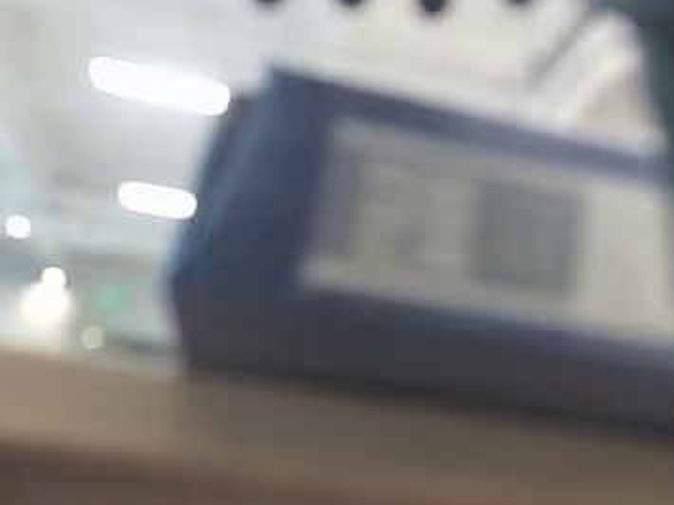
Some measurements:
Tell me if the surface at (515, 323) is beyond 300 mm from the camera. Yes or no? no
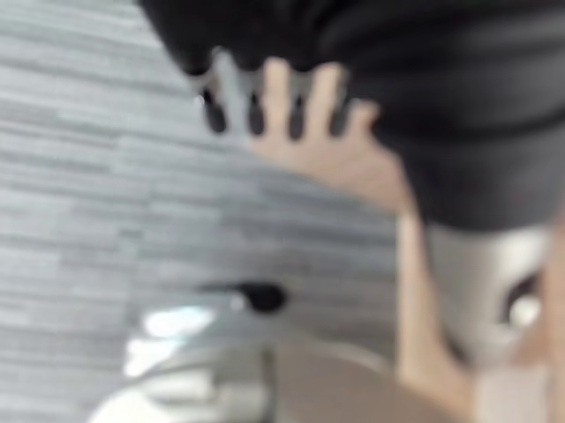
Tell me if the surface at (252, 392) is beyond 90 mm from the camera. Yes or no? yes
